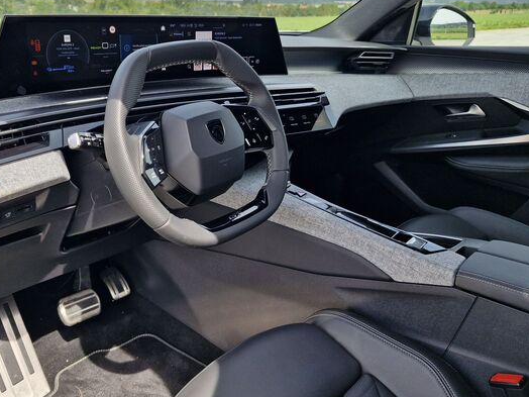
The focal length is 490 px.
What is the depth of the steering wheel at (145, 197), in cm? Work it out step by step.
Opposite edges: (196, 40), (196, 247)
Real span: about 32.8 cm
Span in the image = 247 - 40 = 207 px
Depth = focal length * real span / span in the image = 490 * 32.8 / 207 = 77.6 cm
